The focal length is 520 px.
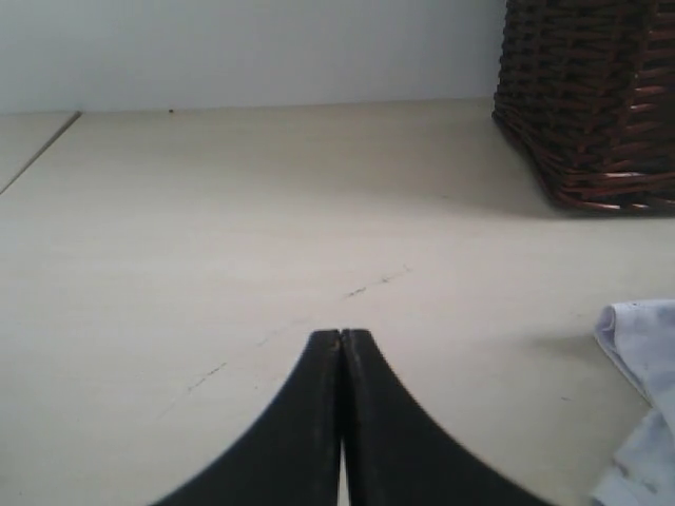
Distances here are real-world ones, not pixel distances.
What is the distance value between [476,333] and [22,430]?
0.26 m

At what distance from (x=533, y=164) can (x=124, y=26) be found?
1.631 feet

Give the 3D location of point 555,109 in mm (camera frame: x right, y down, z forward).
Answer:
(191, -105, 456)

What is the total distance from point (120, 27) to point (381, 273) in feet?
1.55

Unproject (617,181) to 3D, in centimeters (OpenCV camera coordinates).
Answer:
(22.5, -3.8, 41.9)

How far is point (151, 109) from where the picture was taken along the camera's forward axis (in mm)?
693

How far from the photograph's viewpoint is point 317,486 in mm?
62

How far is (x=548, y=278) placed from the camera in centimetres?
37.1

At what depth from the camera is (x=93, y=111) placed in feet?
2.28

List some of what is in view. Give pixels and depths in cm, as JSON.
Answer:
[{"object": "basket", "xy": [596, 95], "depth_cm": 39.6}, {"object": "bare table", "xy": [211, 211], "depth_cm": 47.1}]

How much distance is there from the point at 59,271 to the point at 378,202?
0.27 m

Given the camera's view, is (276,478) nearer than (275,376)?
Yes

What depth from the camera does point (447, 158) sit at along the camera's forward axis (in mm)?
539

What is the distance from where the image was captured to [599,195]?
426 mm

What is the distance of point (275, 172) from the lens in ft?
1.73

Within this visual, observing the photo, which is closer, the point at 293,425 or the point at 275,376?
the point at 293,425

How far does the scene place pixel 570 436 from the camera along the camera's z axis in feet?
0.85

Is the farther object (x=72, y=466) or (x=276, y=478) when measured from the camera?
(x=72, y=466)
